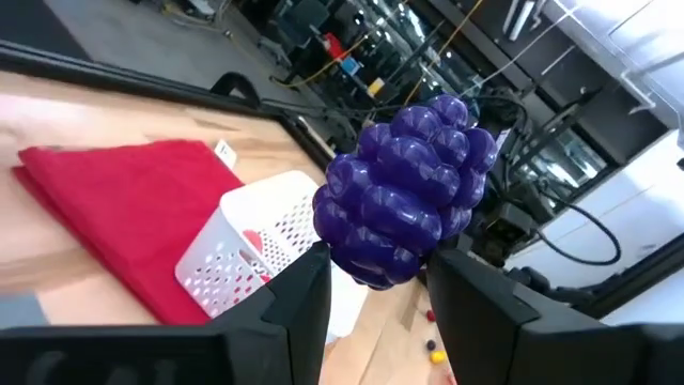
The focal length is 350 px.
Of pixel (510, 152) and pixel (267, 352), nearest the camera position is pixel (267, 352).
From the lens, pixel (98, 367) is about 0.036 metres away.
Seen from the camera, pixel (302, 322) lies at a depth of 0.066 metres.
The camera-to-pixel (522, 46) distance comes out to 4.681 metres.
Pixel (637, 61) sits 3.958 metres from the camera.
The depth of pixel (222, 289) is 0.281 metres.
